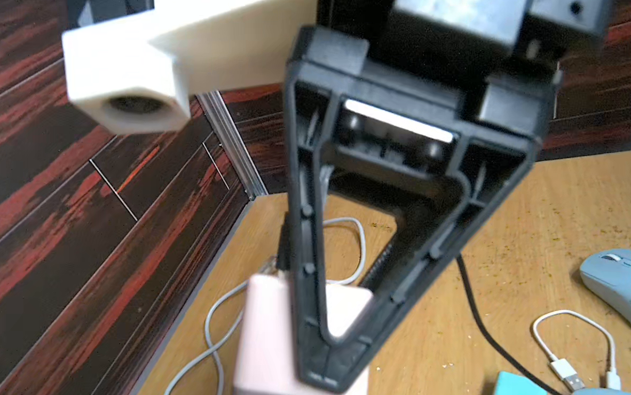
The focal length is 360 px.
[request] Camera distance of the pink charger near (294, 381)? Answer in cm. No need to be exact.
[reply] about 10 cm
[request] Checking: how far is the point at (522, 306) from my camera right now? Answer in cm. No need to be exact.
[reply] about 41 cm
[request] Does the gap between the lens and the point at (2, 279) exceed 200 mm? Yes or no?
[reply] yes
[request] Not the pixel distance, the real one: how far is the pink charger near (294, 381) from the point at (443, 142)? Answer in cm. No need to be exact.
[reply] about 8 cm
